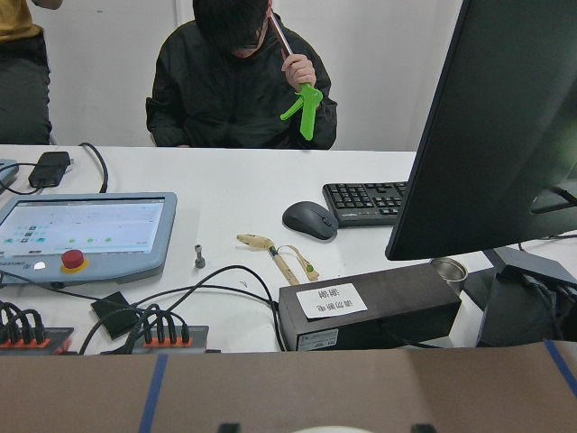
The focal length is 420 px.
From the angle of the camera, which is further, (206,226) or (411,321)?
(206,226)

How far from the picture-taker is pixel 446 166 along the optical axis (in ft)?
1.381

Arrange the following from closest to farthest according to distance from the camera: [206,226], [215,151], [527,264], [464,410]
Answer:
1. [464,410]
2. [527,264]
3. [206,226]
4. [215,151]

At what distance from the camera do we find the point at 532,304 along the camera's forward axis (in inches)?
22.88

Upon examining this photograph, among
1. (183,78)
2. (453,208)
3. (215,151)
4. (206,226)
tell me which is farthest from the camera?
(183,78)

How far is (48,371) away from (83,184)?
55.8cm

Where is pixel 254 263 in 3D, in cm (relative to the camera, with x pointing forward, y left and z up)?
(68.6, 5.7, -8.0)

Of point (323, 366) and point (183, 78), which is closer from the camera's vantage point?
point (323, 366)

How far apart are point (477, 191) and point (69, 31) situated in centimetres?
211.9

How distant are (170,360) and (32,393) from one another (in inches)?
4.76

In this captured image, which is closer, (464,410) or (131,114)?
(464,410)

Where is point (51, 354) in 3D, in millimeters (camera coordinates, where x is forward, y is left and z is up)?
(489, 280, -163)

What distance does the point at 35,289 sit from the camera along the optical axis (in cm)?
61.0

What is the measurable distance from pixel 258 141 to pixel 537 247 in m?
0.778

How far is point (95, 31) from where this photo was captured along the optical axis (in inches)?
77.33

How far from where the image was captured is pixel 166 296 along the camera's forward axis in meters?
0.617

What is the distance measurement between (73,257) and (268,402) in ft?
1.265

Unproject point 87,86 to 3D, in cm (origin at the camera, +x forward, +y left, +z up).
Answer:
(210.1, 101.8, 65.1)

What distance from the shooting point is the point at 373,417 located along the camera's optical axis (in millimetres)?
368

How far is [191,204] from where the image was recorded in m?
0.823

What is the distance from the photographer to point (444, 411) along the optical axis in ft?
1.231

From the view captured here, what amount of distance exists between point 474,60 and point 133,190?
695 mm

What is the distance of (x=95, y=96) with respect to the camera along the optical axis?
2.132 meters
